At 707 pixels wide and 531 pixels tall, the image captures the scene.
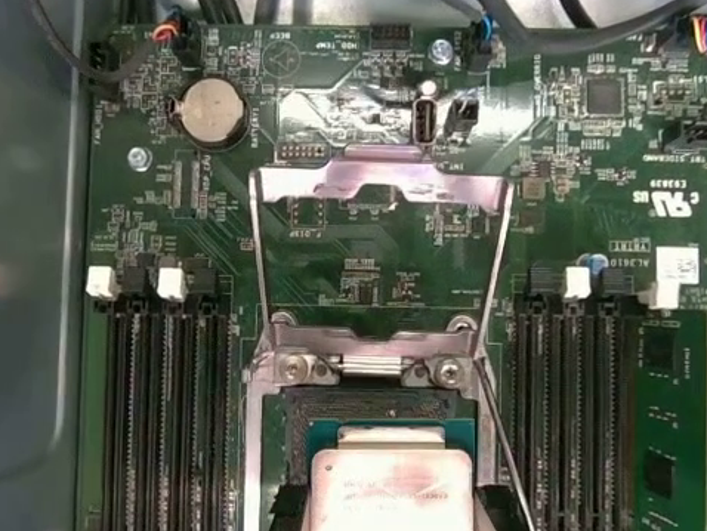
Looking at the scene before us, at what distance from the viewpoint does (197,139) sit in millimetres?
181

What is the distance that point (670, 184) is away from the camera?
18.2 centimetres

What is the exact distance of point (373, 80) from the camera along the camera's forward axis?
18.7 centimetres

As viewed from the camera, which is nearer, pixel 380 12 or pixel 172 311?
pixel 172 311

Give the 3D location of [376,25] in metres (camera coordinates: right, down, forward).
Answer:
(0.007, -0.075, 0.186)

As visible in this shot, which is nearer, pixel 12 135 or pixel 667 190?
pixel 12 135

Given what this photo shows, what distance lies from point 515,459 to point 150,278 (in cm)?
12.1

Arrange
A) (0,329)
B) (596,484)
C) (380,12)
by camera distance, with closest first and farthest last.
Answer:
(0,329) < (596,484) < (380,12)

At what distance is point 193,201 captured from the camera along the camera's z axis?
0.185 meters

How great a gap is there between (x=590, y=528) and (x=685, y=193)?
4.21 inches

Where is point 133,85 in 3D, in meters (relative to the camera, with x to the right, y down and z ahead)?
(-0.070, -0.057, 0.189)

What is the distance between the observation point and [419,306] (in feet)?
0.592

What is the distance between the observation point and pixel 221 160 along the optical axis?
0.610 feet

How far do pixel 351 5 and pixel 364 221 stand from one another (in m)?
0.078

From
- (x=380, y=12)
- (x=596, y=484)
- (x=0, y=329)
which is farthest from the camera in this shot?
(x=380, y=12)

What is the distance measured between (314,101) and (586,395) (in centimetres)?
12.3

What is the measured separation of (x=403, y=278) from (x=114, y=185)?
0.095 m

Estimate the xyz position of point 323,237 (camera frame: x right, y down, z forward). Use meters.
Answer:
(-0.009, -0.009, 0.183)

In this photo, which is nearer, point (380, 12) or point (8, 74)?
point (8, 74)

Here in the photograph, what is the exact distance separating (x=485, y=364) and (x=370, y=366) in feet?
0.116

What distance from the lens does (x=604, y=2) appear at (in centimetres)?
20.0

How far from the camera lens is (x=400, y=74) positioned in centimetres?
18.7

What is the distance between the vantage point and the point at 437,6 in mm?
201
